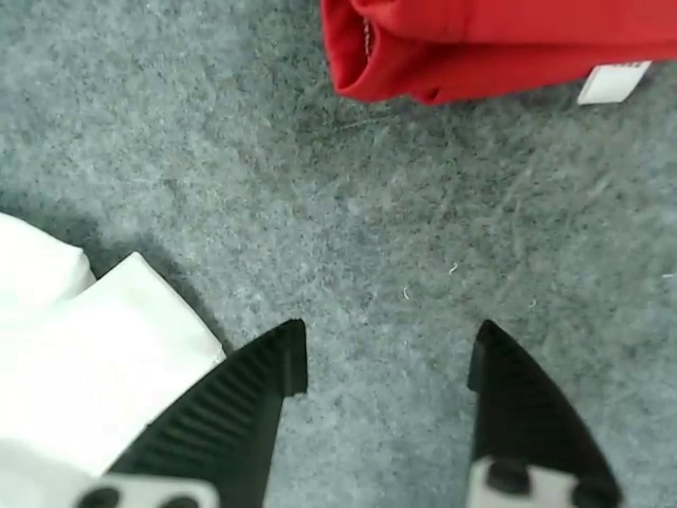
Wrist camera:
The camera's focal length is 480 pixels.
<question>Checking: how far is the white shirt at column 74, row 360 from my camera right now?</question>
<answer>15.6 centimetres.</answer>
<question>What is the depth value of the surface at column 433, row 67?</question>
<answer>11.6 centimetres.</answer>
<question>Where along the depth axis is the surface at column 582, row 161, counting from the camera?</question>
<answer>15.9 centimetres.</answer>
<question>What's the distance from my viewpoint to the surface at column 93, row 308?</question>
<answer>15.7 centimetres.</answer>
<question>How far away from the viewer does the surface at column 91, row 43 sit?</question>
<answer>14.9 centimetres.</answer>
<question>Relative to the camera, is the surface at column 230, row 393 nearer than the surface at column 299, row 54?</question>
<answer>Yes.</answer>
<question>What's the straight distance from the white shirt at column 74, row 360 over to the surface at column 299, row 54?</question>
<answer>12.2 centimetres.</answer>
